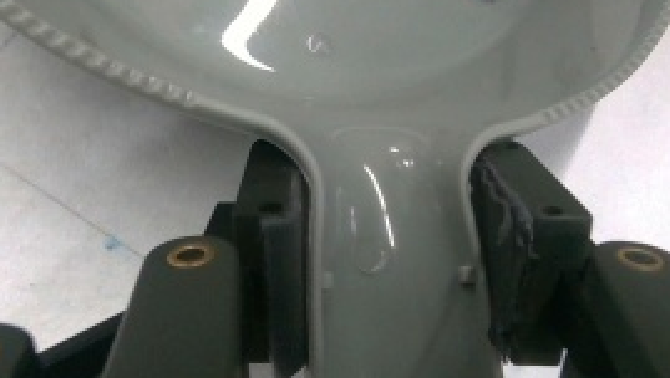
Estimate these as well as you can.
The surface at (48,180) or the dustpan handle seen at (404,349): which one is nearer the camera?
The dustpan handle seen at (404,349)
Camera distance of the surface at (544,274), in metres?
0.074 m
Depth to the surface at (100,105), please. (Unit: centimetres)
11.8 cm
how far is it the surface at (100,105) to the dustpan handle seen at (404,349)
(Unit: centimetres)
8.2 cm
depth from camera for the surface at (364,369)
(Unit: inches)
3.1 in
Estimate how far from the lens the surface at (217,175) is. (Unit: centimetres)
11.9 cm
